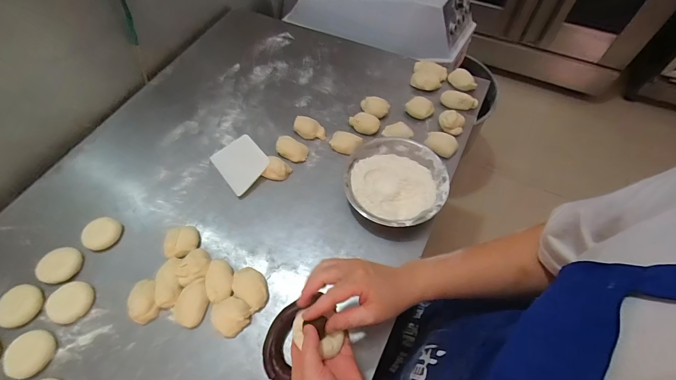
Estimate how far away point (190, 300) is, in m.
0.52
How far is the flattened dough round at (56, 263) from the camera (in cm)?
58.2
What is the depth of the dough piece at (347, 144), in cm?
70.2
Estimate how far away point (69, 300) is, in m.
0.54
